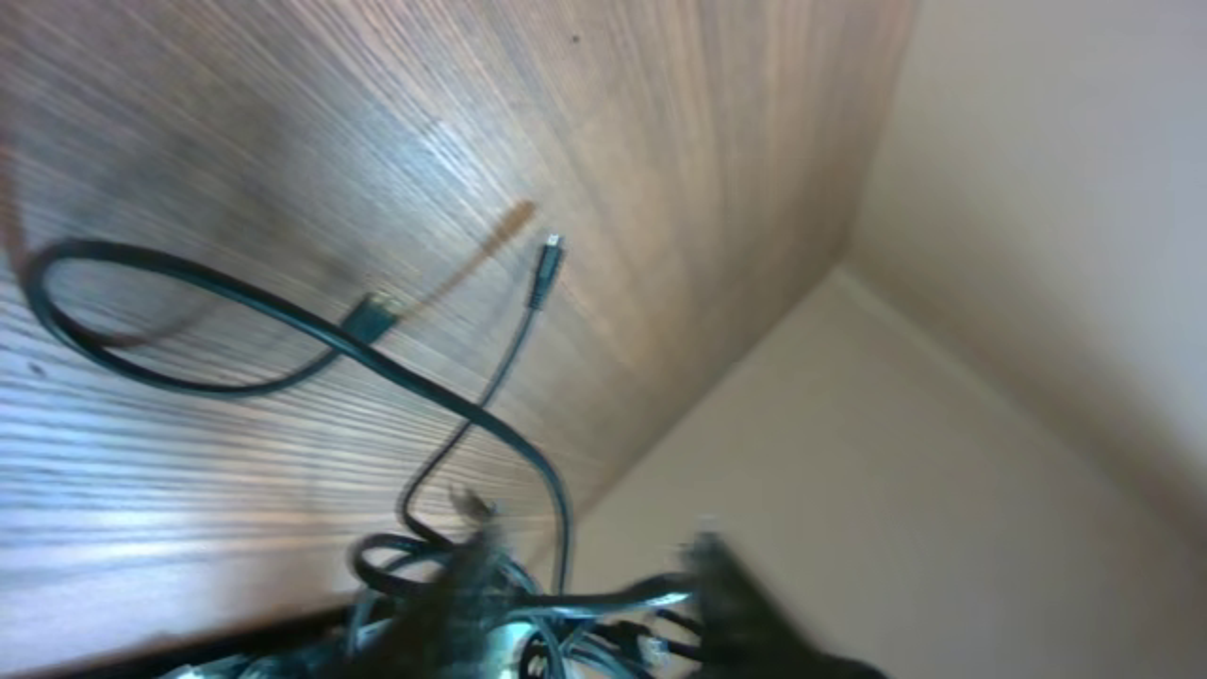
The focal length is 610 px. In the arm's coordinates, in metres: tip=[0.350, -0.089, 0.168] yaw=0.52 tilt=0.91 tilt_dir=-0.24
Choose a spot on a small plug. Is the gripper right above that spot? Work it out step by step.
Small plug: pixel (551, 251)
Where the gripper would land: (140, 37)
Error right in the image ≈ 0.129 m
Error up in the image ≈ -0.201 m
Image right, in the arm's axes = (cos(yaw), sin(yaw)) = (cos(0.52), sin(0.52)) = (0.868, 0.497)
Image up, in the arm's axes = (-sin(yaw), cos(yaw)) = (-0.497, 0.868)
Move = error right × image right + error up × image up = 0.129 × (0.868, 0.497) + (-0.201) × (-0.497, 0.868) = (0.212, -0.110) m
Target = tip + move = (0.350, -0.089) + (0.212, -0.110) = (0.562, -0.199) m
Distance to move = √(0.212² + (-0.110)²) = 0.239 m
Lined up (within 0.02 m)? 0.239 ≥ 0.02, so no
